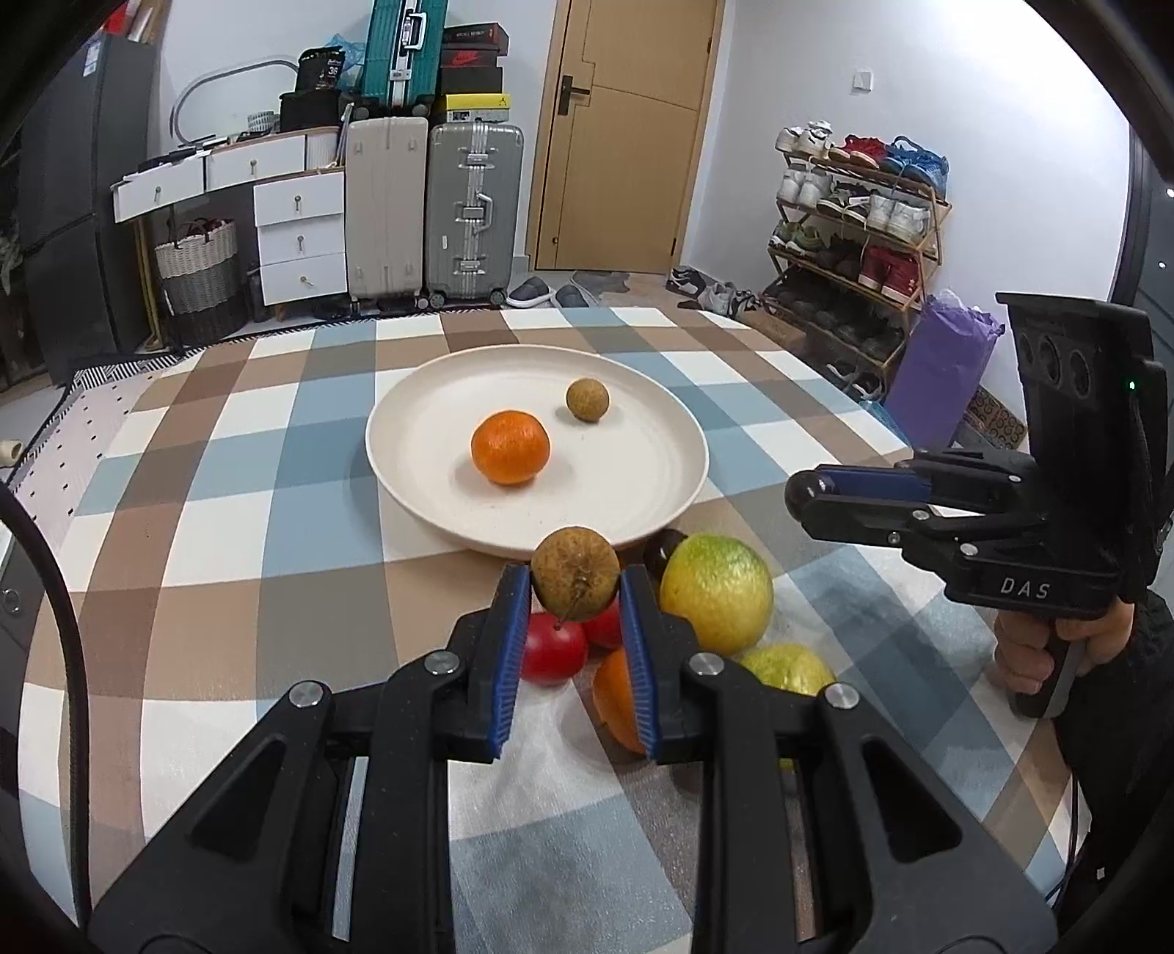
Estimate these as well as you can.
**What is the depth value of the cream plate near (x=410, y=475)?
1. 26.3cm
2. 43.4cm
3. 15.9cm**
1.

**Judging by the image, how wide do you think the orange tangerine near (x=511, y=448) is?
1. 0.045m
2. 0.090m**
1.

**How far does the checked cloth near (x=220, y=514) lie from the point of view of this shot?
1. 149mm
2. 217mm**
2.

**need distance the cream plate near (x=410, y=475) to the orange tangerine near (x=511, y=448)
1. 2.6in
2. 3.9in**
1.

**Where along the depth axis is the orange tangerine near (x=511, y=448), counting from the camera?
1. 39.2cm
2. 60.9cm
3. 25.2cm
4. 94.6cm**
3.

